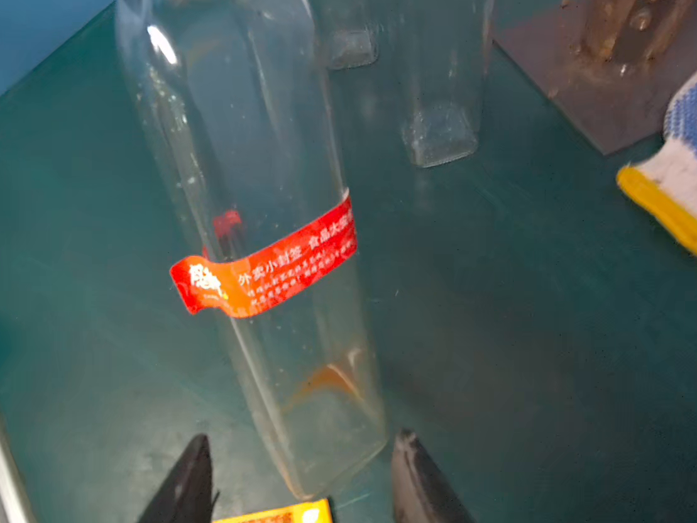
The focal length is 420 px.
Q: What's the left-right, up-down, front-back correction to get the jaws on the red label at <244, 286>, in inches?
A: left: 1, up: 0 and forward: 2
